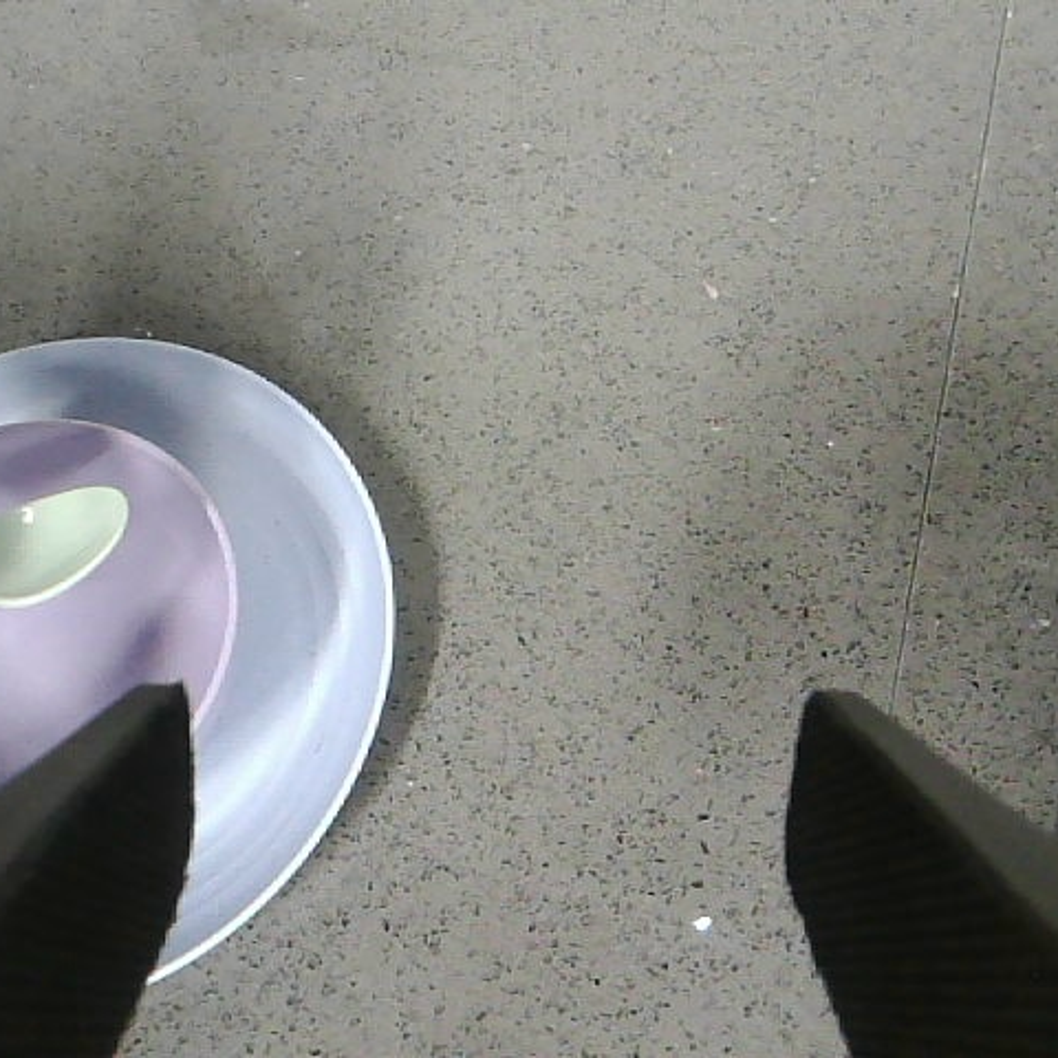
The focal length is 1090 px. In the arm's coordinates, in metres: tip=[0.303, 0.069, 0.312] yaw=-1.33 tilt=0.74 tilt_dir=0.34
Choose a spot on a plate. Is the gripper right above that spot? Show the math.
Plate: pixel (314, 620)
Going straight down, the gripper lands at: (549, 861)
Error right in the image ≈ -0.081 m
Error up in the image ≈ 0.077 m
Image right, in the arm's axes = (cos(yaw), sin(yaw)) = (cos(-1.33), sin(-1.33)) = (0.238, -0.971)
Image up, in the arm's axes = (-sin(yaw), cos(yaw)) = (0.971, 0.238)
Move = error right × image right + error up × image up = -0.081 × (0.238, -0.971) + 0.077 × (0.971, 0.238) = (0.055, 0.097) m
Target = tip + move = (0.303, 0.069) + (0.055, 0.097) = (0.358, 0.166) m
Distance to move = √(0.055² + 0.097²) = 0.112 m
Lined up (within 0.02 m)? 0.112 ≥ 0.02, so no
